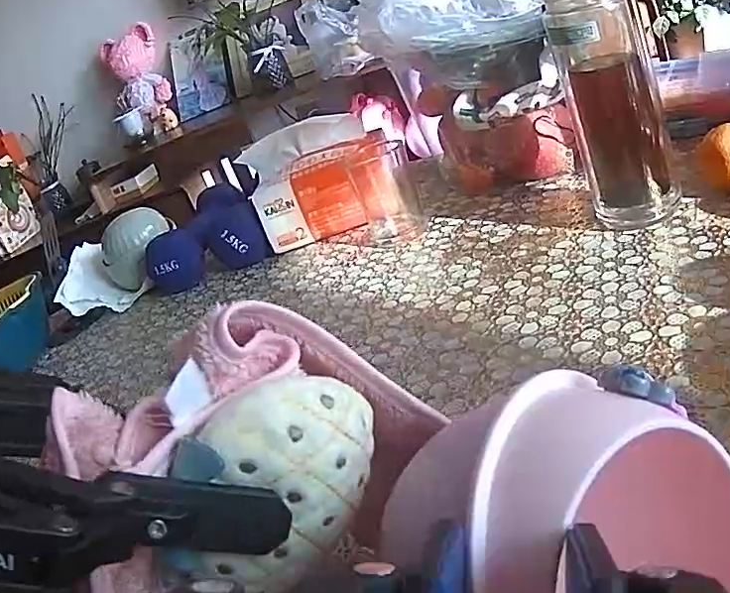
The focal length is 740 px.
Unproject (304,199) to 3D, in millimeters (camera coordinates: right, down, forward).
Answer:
(-59, -91, 698)

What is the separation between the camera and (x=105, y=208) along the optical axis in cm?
224.5

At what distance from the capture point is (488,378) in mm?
402

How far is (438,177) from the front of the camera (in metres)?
0.756

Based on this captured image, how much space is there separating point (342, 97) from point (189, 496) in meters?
1.966

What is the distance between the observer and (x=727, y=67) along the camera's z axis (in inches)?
23.83

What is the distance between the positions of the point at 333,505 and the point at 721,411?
7.82 inches

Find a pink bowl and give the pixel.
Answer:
(613, 541)

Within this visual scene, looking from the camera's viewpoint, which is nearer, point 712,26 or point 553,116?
point 553,116

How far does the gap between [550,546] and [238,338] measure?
114 mm

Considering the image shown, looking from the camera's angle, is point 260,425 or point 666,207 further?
point 666,207

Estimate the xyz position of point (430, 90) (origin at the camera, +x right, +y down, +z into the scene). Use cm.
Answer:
(5.8, -20.0, 69.8)

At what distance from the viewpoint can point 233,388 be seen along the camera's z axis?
0.200 metres

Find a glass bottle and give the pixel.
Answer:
(618, 96)

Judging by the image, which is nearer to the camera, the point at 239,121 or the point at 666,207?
the point at 666,207

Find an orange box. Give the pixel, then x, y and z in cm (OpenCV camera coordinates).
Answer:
[325, 195], at (-3.8, -9.4, 69.3)

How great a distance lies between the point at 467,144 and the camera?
66.8 cm

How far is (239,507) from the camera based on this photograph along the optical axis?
7.17 inches

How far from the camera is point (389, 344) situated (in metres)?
0.483

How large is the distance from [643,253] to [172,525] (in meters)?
0.378
